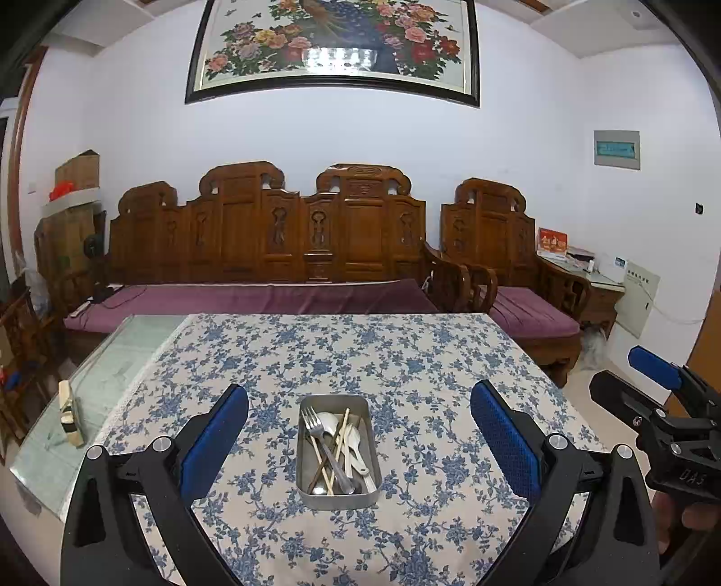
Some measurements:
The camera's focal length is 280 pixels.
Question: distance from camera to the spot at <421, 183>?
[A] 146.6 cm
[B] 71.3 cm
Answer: A

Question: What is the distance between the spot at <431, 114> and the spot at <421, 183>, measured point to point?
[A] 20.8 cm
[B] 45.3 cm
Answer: B

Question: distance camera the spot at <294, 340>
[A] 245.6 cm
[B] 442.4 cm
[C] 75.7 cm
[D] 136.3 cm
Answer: C

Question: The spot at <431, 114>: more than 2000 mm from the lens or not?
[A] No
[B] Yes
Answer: A

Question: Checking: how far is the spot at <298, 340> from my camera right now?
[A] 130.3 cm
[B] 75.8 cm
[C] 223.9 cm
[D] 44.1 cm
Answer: B

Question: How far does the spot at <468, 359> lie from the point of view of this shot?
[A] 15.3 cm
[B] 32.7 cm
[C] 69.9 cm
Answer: C

